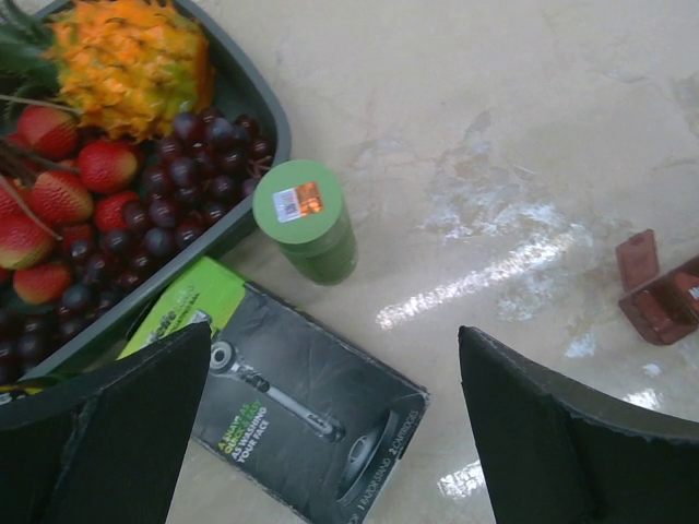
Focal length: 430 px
lateral correction for the fruit tray seen at [241, 92]: Left.
the green jar seen at [299, 210] range from camera: 22.7 centimeters.
L/R offset to the green jar seen at [299, 210]: Left: 2.1 centimeters.
